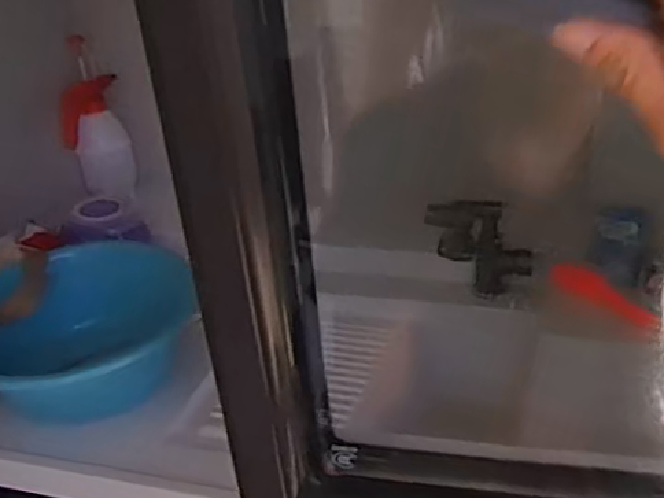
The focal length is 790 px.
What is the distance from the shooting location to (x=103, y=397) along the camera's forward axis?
3.246 feet

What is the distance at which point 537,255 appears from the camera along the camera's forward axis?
1173mm

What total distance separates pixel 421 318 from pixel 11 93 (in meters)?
0.759

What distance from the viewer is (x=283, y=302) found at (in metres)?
0.389

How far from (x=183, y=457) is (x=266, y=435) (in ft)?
2.079

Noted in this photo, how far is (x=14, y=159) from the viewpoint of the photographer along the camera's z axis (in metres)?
1.347

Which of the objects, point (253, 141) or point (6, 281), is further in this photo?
point (6, 281)

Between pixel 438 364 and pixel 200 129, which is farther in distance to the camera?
pixel 438 364

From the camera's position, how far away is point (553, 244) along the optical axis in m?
1.156

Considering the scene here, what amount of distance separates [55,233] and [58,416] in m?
0.456

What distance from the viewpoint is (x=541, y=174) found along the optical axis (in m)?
0.704

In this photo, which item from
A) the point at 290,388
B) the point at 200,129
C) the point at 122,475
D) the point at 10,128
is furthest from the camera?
the point at 10,128

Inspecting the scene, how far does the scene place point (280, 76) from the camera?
361mm

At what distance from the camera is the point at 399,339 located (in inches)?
44.93

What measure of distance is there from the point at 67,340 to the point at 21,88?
1.568ft

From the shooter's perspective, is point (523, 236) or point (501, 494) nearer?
point (501, 494)

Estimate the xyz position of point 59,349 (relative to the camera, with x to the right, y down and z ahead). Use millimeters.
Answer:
(-374, 138, 1071)

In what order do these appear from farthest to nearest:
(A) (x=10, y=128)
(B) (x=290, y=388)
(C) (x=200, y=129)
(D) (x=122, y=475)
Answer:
(A) (x=10, y=128) → (D) (x=122, y=475) → (B) (x=290, y=388) → (C) (x=200, y=129)

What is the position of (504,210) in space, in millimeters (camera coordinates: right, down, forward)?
(254, -54, 1180)

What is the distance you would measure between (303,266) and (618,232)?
819 mm

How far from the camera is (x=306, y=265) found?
403mm

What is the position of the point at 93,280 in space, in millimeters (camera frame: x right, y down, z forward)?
(-334, 46, 1104)

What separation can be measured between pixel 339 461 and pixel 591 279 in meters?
0.708
